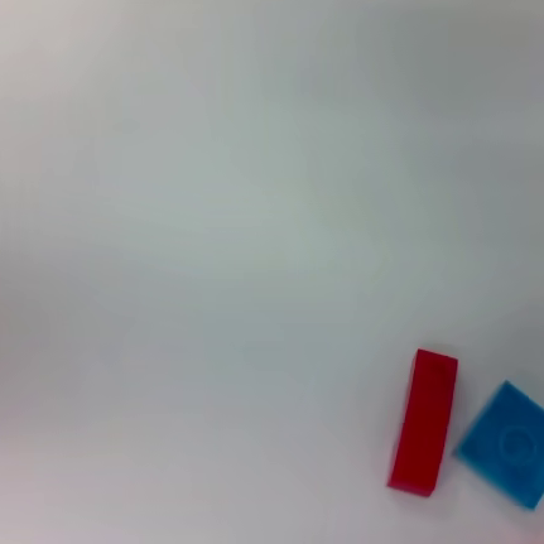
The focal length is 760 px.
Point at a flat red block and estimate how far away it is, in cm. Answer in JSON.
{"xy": [424, 420], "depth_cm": 27.8}
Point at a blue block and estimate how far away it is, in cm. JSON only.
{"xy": [516, 444], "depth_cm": 27.7}
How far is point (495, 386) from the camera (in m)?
0.286
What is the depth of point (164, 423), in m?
0.282
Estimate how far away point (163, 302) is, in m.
0.296
